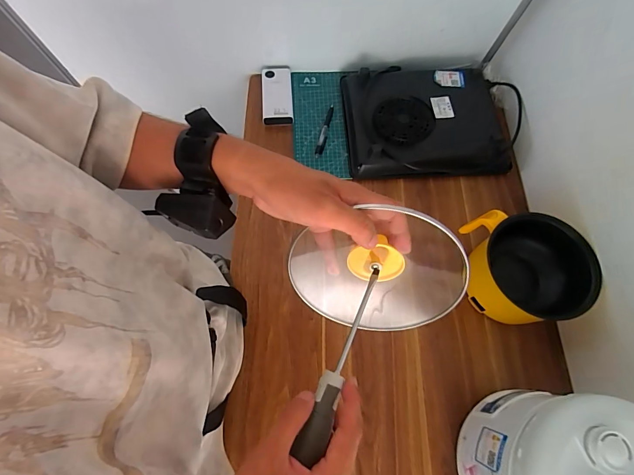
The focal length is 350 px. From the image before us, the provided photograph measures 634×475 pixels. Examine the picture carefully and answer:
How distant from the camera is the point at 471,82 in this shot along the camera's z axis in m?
0.80

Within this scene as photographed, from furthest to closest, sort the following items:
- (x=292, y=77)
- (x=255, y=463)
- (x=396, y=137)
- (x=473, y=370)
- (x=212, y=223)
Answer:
(x=292, y=77)
(x=396, y=137)
(x=473, y=370)
(x=212, y=223)
(x=255, y=463)

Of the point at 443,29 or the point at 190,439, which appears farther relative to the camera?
the point at 443,29

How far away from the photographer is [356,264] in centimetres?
34.3

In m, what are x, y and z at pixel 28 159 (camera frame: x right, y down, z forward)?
(-0.181, -0.049, 0.218)

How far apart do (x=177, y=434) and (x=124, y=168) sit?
9.48 inches

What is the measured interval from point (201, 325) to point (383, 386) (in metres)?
0.37

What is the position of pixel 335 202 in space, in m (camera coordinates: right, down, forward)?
(0.014, -0.026, 0.260)

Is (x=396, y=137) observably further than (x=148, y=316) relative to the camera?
Yes

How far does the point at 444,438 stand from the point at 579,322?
0.33 meters

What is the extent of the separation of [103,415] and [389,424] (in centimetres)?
45.4

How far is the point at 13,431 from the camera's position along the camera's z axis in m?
0.19

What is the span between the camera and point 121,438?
0.26 m

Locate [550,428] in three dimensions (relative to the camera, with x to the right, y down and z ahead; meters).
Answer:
(0.263, 0.215, 0.391)

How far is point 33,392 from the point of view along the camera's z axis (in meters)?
0.20

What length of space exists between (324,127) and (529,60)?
453 millimetres

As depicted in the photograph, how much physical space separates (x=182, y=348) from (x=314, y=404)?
0.13 m

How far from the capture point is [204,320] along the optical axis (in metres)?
0.36

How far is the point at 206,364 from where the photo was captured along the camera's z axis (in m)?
0.34

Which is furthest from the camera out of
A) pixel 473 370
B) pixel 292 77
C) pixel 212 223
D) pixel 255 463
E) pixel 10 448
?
pixel 292 77

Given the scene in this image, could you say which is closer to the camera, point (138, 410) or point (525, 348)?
point (138, 410)

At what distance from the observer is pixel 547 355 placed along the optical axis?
644mm

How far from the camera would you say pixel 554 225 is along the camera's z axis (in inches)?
22.66
